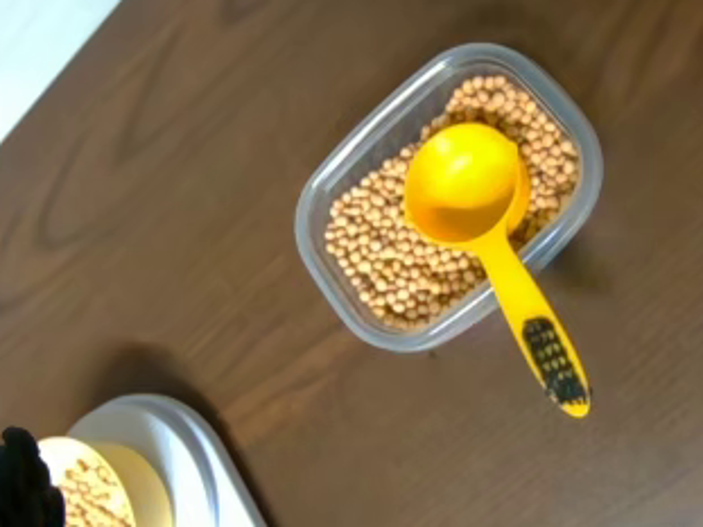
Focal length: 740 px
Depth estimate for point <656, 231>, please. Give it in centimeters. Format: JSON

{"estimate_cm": 38.9}

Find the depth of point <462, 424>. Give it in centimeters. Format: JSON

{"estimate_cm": 43.2}

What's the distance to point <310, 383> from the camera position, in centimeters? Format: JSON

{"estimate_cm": 48.1}

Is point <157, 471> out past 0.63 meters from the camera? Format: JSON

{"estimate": false}

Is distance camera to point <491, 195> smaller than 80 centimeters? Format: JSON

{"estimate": true}

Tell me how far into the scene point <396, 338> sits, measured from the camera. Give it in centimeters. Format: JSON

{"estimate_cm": 37.6}

